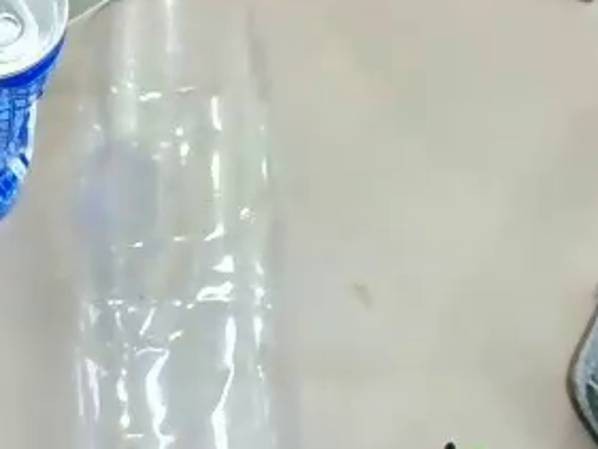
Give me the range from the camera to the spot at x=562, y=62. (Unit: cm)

50.4 centimetres

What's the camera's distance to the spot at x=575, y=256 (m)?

0.440 metres

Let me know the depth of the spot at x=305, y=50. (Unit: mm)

406 millimetres

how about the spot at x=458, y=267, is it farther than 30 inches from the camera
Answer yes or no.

No

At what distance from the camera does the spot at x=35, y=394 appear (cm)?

28.2 centimetres

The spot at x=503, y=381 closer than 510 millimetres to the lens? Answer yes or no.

Yes

